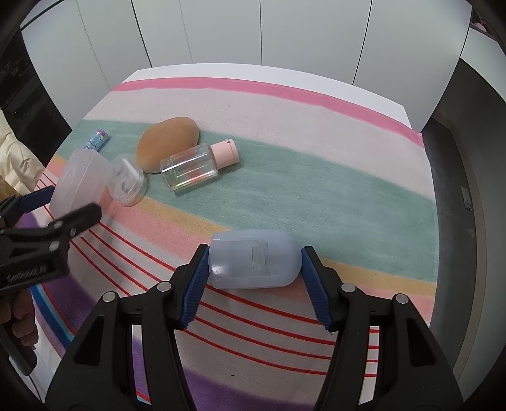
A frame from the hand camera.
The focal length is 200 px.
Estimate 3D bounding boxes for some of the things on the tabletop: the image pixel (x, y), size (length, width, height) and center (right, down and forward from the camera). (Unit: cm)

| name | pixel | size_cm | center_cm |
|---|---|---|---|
| clear bottle pink cap | [225, 152] | [1.8, 1.5, 2.3] | [-2.1, -3.7, 15.0] |

